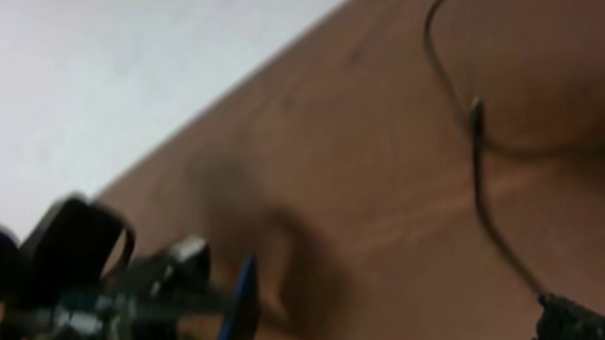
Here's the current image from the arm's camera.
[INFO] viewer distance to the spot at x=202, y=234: 61.0 cm
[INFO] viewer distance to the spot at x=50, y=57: 61.2 cm
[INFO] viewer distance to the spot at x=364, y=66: 53.4 cm
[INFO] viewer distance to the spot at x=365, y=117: 50.2 cm
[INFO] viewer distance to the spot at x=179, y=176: 70.2 cm
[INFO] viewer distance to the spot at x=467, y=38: 45.8 cm
